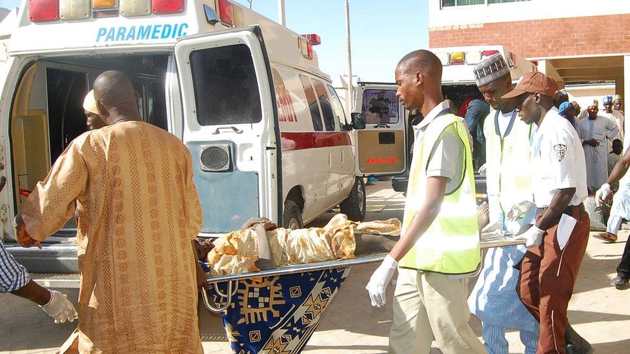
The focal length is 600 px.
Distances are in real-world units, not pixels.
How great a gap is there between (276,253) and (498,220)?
1373 millimetres

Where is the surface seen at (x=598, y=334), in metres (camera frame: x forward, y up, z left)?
(4.35, -1.14, -2.05)

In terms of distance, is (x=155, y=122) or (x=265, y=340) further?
(x=155, y=122)

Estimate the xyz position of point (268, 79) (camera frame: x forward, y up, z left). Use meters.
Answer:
(4.56, 0.74, 0.35)

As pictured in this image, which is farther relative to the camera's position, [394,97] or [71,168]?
[394,97]

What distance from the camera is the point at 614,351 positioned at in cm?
404

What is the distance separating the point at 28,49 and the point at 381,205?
7.75 meters

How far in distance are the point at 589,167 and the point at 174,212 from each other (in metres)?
8.09

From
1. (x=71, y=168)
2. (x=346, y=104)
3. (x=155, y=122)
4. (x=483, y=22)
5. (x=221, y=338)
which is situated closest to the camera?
(x=71, y=168)

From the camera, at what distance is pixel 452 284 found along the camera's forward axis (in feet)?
8.62

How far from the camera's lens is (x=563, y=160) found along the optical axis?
318 centimetres

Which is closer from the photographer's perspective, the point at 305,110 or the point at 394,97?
the point at 305,110

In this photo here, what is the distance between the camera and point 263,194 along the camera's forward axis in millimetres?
4555

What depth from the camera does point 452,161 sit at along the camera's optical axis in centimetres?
253

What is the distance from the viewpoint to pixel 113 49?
4680mm

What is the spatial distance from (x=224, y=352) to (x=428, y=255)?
2172 mm

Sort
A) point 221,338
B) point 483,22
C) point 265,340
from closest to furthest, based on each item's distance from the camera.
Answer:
point 265,340
point 221,338
point 483,22

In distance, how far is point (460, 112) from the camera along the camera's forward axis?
8734mm

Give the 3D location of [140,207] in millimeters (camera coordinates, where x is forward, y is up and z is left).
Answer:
(2299, -116, 666)

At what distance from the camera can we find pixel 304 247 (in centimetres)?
357

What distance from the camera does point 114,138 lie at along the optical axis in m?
2.28

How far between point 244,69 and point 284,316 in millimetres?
2258

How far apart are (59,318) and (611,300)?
14.5 ft
